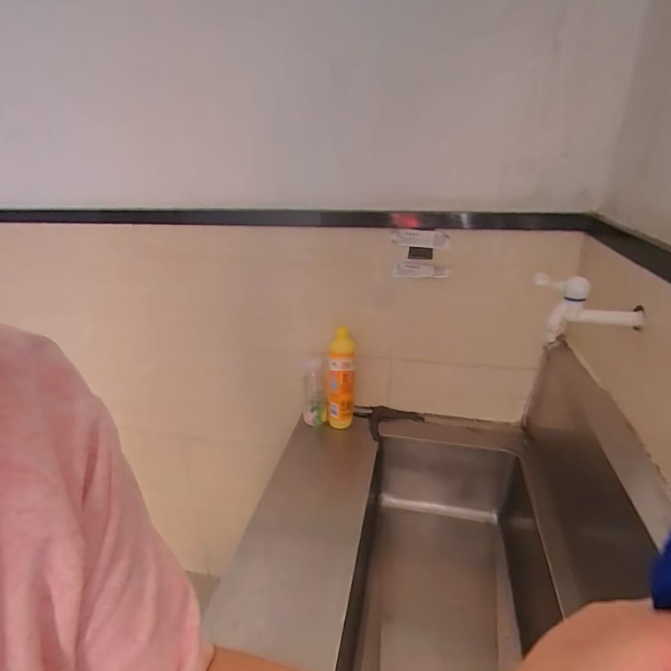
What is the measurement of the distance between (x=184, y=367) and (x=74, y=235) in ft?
1.36

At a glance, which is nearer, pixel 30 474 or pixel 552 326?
pixel 30 474

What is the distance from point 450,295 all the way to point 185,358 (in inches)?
27.42

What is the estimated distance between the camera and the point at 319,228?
0.89 meters

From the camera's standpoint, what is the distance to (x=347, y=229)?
2.864 ft

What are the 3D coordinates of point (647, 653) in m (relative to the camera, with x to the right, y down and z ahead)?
(0.113, 0.115, 0.152)

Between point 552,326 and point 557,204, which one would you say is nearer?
point 552,326

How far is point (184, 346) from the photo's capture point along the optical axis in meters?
1.10

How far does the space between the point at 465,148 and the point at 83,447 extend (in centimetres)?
87.5

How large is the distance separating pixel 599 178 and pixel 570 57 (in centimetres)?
23.9

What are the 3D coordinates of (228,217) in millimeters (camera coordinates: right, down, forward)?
(-245, -270, 959)

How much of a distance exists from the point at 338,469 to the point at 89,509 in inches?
27.78

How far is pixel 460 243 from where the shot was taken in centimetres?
82.8

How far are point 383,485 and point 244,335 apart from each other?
503mm

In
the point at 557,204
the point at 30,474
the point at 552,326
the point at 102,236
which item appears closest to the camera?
the point at 30,474

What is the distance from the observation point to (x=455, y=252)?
0.83m

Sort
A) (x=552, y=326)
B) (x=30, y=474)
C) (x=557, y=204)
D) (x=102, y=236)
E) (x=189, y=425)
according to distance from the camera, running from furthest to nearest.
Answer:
(x=189, y=425) → (x=102, y=236) → (x=557, y=204) → (x=552, y=326) → (x=30, y=474)

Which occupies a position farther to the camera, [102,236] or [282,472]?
[102,236]

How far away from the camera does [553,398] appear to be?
0.88 meters

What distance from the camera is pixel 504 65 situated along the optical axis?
0.64 metres

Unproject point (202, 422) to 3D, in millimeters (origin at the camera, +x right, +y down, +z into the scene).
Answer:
(-365, 239, 1155)

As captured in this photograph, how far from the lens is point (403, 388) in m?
1.00

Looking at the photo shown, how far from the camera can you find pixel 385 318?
965mm
